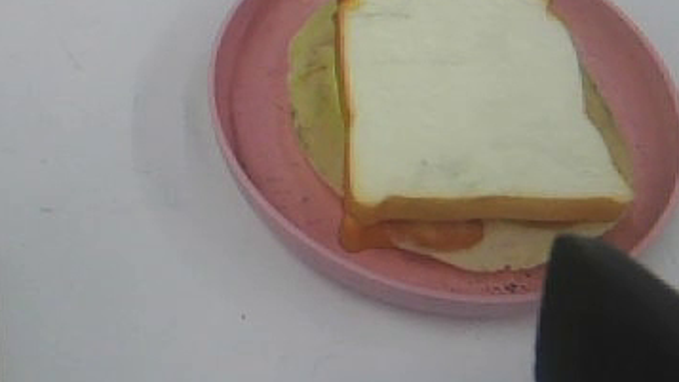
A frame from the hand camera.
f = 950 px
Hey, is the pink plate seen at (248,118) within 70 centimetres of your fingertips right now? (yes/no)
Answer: yes
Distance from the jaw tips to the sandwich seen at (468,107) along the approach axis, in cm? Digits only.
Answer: 25.8
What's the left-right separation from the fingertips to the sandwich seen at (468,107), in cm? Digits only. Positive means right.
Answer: 8.9
